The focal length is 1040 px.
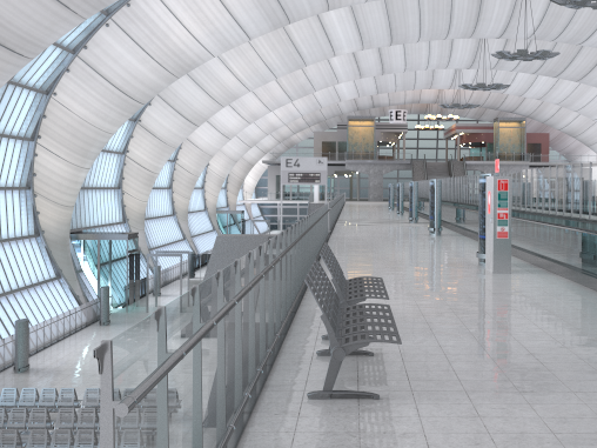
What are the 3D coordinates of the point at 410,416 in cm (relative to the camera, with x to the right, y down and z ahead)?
(77, 132, 718)

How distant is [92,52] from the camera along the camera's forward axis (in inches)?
1832

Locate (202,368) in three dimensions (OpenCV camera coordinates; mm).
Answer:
(-514, 781, 5733)

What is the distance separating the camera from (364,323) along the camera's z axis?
27.9 ft

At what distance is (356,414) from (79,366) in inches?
1294

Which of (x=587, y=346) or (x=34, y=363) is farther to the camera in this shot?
(x=34, y=363)

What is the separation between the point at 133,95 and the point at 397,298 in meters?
37.2

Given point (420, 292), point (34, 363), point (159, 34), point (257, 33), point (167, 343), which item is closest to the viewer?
point (167, 343)

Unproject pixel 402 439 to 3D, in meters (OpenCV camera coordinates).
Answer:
(0.65, 1.35, 6.55)

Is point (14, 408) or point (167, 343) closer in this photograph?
point (167, 343)

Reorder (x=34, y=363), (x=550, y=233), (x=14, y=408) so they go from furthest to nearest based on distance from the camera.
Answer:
(x=34, y=363), (x=14, y=408), (x=550, y=233)

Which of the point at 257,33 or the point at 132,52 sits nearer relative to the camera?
the point at 132,52

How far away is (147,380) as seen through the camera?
3707mm

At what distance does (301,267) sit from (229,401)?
9.02 metres

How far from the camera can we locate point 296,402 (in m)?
7.68

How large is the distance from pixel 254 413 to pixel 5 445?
19024 millimetres

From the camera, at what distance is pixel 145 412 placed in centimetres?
415

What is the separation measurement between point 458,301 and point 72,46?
113 feet

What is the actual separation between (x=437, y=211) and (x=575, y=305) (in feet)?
67.5

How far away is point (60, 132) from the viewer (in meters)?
48.8

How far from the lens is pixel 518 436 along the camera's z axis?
657 centimetres

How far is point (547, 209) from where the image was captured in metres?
28.5

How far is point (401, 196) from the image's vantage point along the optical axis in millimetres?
60060
